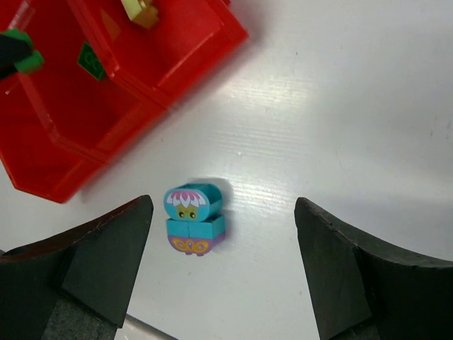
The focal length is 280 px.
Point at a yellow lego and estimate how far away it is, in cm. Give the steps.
Pixel: (140, 10)
Endpoints: (127, 14), (157, 14)
Size in pixels = 157 - 127 = 30 px
Actual size ~ 3.3 cm
Distance = focal length * actual size / size in pixels = 280 * 3.3 / 30 = 30.8 cm
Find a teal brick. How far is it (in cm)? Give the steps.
Pixel: (208, 229)
Endpoints: (189, 233), (224, 225)
Size in pixels = sqrt((224 - 189)**2 + (233 - 225)**2) = 36 px
Actual size ~ 4.1 cm
Distance = focal length * actual size / size in pixels = 280 * 4.1 / 36 = 31.9 cm
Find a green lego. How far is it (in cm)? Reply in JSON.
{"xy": [88, 60], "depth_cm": 35.8}
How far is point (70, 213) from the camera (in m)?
0.455
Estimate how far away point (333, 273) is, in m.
0.091
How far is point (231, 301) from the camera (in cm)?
34.5
